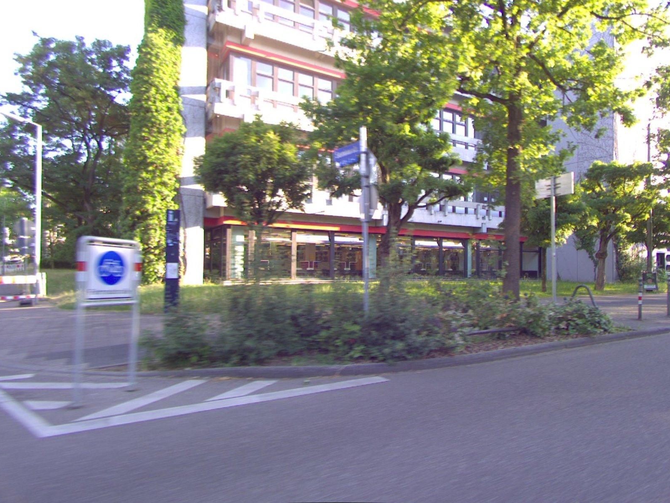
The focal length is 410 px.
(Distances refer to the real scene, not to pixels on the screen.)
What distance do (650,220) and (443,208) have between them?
38.2 feet

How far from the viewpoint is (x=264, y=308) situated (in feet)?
20.7

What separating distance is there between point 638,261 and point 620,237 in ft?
6.12

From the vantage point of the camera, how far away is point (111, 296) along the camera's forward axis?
15.6 feet

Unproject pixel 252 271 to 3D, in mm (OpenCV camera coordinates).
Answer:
(-1330, 308, 6633)

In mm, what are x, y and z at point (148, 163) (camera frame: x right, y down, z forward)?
(-8201, -3729, 18290)

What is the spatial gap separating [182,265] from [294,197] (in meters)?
9.66

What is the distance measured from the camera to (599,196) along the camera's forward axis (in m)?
20.4

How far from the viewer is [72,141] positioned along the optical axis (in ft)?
115

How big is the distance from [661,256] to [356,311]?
121ft

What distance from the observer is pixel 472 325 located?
8.07 meters

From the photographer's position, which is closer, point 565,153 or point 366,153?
point 366,153

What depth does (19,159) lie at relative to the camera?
25531mm

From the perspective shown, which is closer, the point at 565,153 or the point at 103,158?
the point at 565,153

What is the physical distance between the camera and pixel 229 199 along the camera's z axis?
12.3 meters

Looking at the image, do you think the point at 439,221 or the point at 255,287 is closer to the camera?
the point at 255,287

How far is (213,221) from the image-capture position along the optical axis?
2168 cm

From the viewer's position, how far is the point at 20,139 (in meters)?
25.5

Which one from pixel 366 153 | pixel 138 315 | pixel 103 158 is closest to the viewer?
pixel 366 153

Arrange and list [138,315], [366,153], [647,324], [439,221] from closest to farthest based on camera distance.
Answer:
[366,153] < [647,324] < [138,315] < [439,221]

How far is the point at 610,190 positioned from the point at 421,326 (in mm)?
19952

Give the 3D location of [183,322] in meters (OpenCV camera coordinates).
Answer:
(-2.24, 1.01, 6.10)

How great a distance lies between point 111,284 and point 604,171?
23.4 metres
